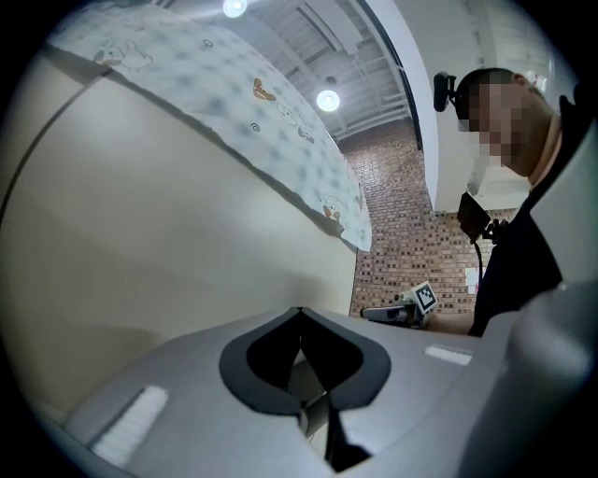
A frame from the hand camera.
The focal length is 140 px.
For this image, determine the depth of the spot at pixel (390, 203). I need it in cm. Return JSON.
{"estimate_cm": 219}
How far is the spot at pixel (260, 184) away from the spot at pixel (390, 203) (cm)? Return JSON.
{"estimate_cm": 259}
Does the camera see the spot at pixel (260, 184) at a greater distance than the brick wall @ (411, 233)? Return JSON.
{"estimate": false}
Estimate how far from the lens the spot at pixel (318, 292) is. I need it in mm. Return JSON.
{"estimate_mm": 375}
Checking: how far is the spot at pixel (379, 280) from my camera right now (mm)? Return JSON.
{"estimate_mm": 1866}
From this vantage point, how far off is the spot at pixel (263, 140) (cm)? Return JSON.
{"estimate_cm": 27}
